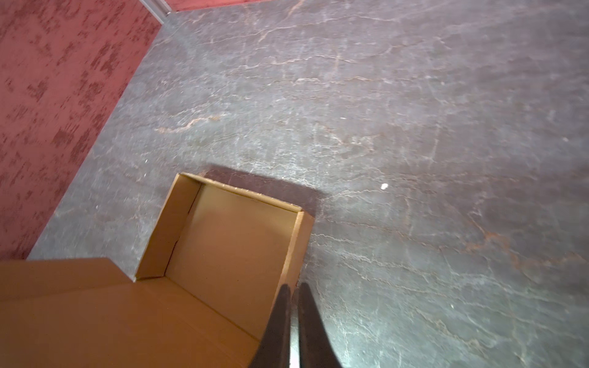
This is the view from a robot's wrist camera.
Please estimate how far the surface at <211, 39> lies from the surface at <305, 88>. ~11.3 inches
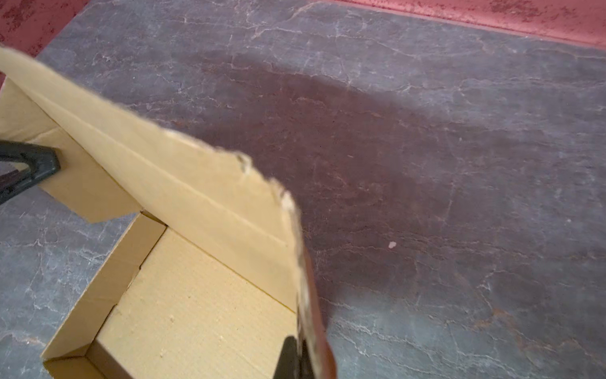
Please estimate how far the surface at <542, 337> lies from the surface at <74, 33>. ~29.7 inches
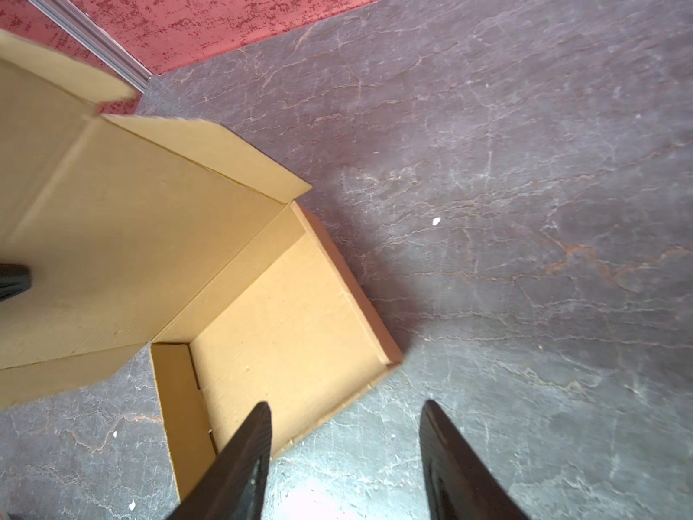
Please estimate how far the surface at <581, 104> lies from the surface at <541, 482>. ~9.8 inches
